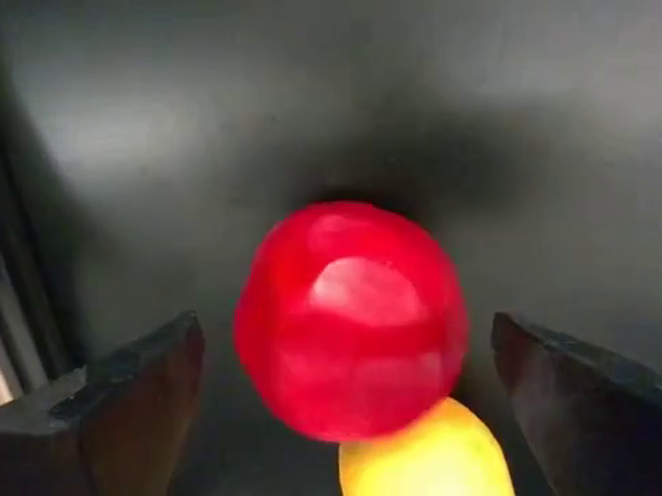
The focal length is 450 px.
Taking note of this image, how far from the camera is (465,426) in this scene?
0.487ft

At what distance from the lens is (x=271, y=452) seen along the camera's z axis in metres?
0.21

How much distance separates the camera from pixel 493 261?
0.16 m

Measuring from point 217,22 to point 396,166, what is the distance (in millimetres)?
73

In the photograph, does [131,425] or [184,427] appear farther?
[184,427]

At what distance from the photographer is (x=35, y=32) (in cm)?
14.4

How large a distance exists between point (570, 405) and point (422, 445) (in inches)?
2.72

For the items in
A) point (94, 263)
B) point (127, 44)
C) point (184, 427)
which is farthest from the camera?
point (94, 263)

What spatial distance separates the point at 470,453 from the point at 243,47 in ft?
0.49

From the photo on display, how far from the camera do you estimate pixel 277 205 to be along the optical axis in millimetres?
161

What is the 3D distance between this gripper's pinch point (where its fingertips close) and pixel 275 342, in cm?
1.9

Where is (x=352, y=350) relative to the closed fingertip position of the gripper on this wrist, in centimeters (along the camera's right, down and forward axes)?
(0.0, 0.5, 0.0)

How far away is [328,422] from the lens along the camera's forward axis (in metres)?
0.12

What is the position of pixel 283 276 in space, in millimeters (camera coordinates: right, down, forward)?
(-12, 7, 112)

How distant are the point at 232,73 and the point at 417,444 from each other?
0.13 m

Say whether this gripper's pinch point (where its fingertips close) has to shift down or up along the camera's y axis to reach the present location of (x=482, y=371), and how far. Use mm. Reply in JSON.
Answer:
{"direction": "down", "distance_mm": 29}

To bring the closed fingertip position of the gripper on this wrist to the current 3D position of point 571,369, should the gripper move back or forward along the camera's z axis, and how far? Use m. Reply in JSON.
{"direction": "back", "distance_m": 0.030}

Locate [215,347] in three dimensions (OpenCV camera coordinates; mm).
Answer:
(-49, 43, 188)

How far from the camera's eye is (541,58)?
135 millimetres

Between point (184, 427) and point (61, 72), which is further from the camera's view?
point (61, 72)

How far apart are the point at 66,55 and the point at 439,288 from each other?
0.14 m

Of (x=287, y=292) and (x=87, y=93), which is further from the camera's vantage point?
(x=87, y=93)

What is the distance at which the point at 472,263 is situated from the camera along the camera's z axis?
6.41 inches

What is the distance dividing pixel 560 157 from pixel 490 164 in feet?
0.07

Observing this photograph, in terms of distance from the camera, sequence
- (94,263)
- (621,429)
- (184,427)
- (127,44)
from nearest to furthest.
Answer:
(621,429) → (184,427) → (127,44) → (94,263)

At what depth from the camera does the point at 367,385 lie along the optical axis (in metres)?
0.11

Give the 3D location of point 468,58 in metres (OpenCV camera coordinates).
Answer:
(0.041, -0.057, 0.137)
